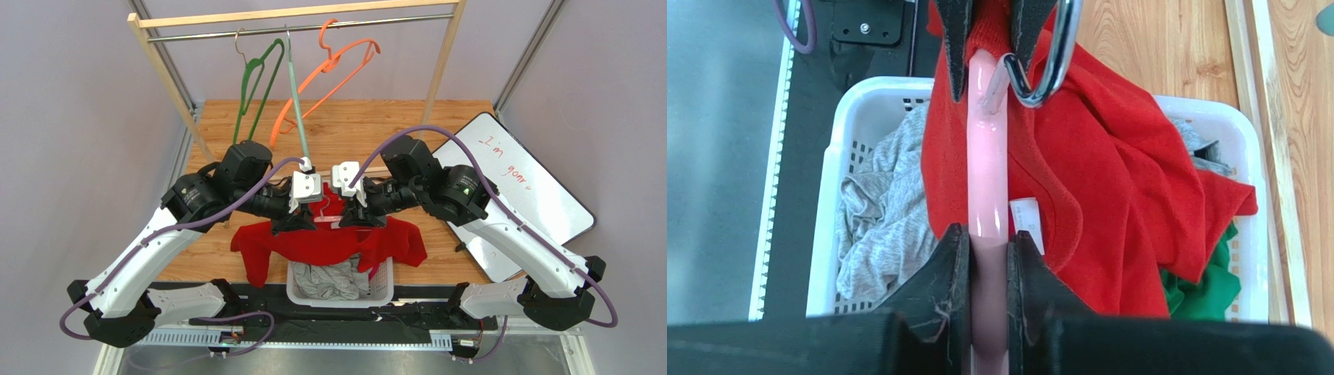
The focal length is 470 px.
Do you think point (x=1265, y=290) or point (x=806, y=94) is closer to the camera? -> point (x=1265, y=290)
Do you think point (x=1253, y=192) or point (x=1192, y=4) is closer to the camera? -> point (x=1253, y=192)
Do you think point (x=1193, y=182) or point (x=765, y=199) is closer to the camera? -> point (x=1193, y=182)
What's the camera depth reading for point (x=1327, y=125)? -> 50.4 centimetres
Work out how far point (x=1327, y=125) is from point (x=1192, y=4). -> 19.6 centimetres
